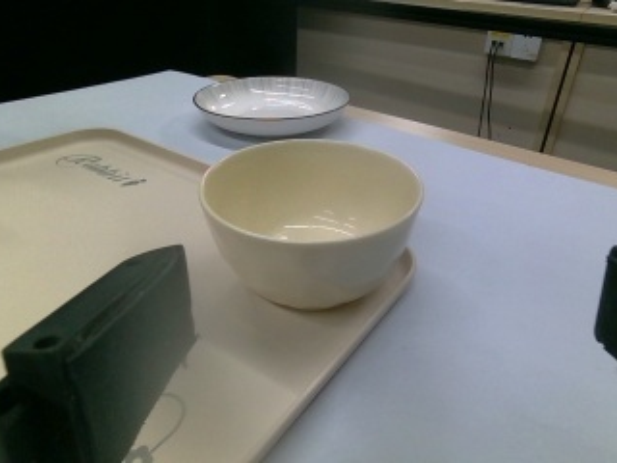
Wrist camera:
How far into the scene is the bowl at pixel (313, 201), counting from the camera in inches?
The camera is 11.8 inches from the bowl at pixel (313, 201).
Would the bowl at pixel (313, 201) make it through a 8 inches-wide passage?
Yes
